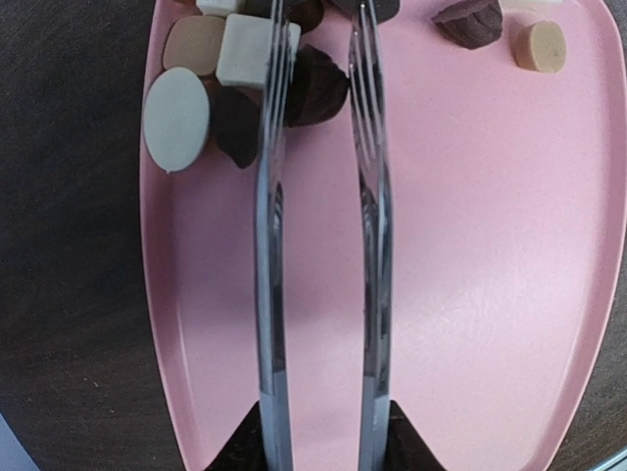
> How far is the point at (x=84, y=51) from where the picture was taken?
0.122 meters
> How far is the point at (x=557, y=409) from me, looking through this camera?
0.142 meters
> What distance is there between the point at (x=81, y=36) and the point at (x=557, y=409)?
0.338 meters
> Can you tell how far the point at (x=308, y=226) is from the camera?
0.132 meters
